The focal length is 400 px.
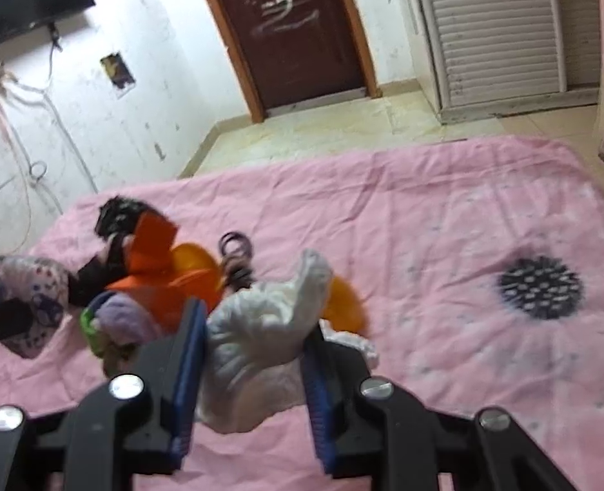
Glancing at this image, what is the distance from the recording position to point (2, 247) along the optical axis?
39.15 inches

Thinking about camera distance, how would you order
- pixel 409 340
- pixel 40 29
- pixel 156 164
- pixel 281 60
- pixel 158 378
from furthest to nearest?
pixel 281 60 → pixel 156 164 → pixel 40 29 → pixel 409 340 → pixel 158 378

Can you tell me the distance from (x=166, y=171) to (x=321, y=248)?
1977 mm

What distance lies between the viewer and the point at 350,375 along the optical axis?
0.088 m

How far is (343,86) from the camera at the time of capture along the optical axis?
8.310 ft

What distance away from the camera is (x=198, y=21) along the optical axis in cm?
224.7

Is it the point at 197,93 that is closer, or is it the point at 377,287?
the point at 377,287

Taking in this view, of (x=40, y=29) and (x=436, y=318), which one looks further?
(x=40, y=29)

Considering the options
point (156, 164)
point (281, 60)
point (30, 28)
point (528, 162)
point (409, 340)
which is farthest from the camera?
point (281, 60)

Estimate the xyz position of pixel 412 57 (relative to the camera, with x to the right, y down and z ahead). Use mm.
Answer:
(731, -1162, 2240)

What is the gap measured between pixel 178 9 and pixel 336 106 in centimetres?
124.8

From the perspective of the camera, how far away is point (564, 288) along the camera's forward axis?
0.188 meters

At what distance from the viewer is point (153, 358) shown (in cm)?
9.0

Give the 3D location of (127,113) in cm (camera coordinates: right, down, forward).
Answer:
(-84.9, -64.6, 174.0)

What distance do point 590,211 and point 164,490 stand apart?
304mm

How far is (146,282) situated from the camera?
227 mm

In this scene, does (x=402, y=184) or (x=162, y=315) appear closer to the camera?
(x=162, y=315)

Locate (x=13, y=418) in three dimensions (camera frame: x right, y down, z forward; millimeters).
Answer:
(-55, 36, 57)

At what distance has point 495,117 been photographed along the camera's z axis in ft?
6.115

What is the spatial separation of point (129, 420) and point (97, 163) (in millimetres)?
1694

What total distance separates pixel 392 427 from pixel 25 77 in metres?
1.594

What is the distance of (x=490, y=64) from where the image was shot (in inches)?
67.16

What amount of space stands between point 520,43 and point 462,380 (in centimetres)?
206.4
